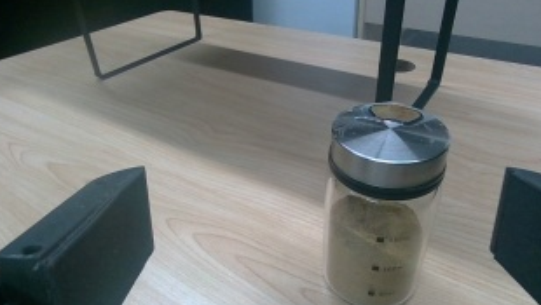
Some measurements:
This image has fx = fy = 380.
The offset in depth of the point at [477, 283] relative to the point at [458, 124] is -19.2cm.
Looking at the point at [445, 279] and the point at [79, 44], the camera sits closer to the point at [445, 279].
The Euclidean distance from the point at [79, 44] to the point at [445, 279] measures 81.1cm.
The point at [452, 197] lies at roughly 35.0cm from the camera.
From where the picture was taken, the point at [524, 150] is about 40.6cm away.
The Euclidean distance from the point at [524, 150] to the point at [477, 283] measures 21.3cm.
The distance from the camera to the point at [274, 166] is 41.0cm.
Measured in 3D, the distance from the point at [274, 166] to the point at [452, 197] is 18.0cm.
